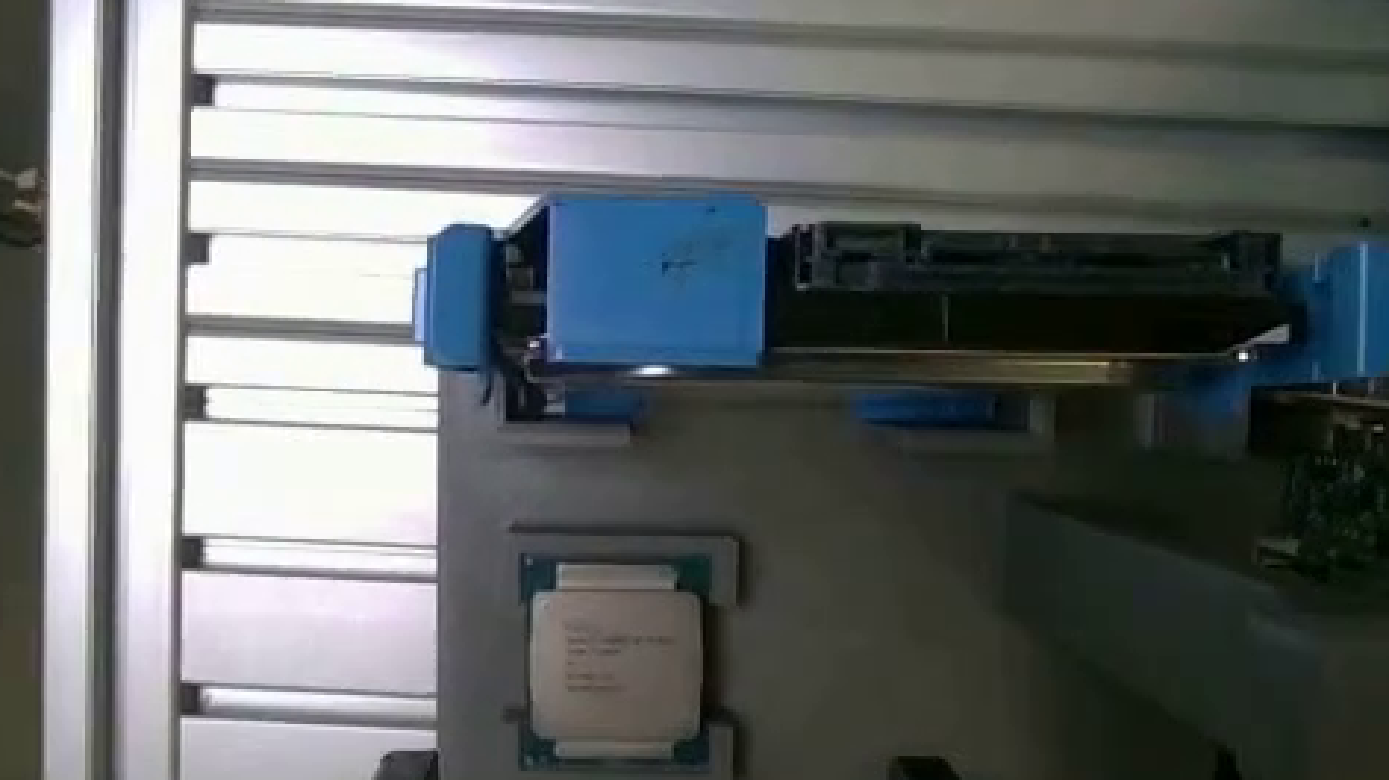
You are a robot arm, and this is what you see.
Does the cpu stretch wider than 20 mm?
yes
